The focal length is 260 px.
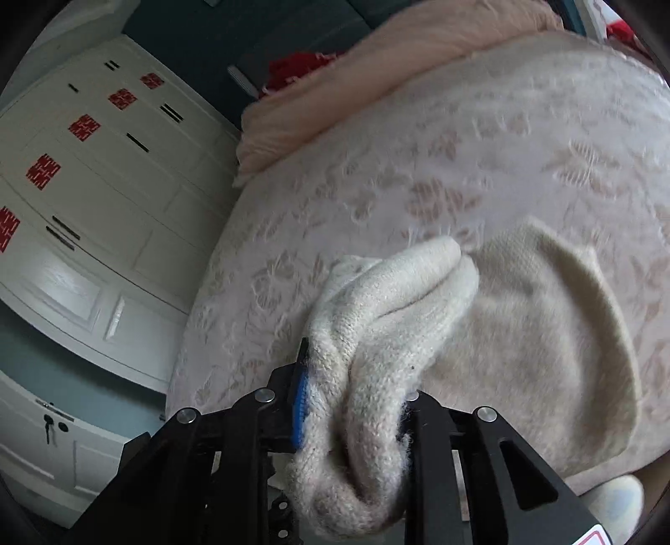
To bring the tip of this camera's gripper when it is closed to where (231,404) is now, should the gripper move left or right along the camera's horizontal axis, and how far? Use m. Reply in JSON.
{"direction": "left", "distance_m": 0.192}

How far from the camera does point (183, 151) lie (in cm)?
141.7

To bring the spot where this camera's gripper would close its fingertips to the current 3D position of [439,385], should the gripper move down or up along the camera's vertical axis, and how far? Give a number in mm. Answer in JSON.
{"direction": "down", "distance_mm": 64}

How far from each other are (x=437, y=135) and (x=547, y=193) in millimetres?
283

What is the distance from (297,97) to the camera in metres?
0.87

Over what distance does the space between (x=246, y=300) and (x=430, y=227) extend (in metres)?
0.40

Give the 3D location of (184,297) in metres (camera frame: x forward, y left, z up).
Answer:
(1.264, 0.852, -0.084)

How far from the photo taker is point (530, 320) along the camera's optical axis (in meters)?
0.20

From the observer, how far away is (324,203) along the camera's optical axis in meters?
0.56

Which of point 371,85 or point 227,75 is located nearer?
point 371,85

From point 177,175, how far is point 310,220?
1.40 metres

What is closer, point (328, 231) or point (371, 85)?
point (328, 231)

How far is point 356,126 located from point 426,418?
2.728 ft

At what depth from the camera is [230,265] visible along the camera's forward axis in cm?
69.3

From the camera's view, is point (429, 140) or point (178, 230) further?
point (178, 230)

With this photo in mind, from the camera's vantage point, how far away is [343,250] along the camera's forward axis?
43.1cm

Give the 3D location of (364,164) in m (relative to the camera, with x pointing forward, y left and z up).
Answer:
(0.548, -0.061, 0.269)

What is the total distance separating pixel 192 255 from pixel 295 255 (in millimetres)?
1162

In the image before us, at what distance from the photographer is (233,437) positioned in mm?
58

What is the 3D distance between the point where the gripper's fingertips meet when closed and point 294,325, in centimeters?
29.2

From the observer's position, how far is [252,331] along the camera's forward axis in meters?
0.47

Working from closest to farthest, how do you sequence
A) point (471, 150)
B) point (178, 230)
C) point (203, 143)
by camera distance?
point (471, 150)
point (178, 230)
point (203, 143)

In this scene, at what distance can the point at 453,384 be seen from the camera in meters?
0.22

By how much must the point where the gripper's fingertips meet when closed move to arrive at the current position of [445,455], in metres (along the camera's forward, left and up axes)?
(-0.079, -0.026, -0.007)

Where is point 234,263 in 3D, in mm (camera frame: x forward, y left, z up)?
(685, 289, 54)

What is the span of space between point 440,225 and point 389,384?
1.008 feet

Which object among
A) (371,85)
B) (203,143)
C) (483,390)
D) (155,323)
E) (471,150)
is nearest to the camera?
(483,390)
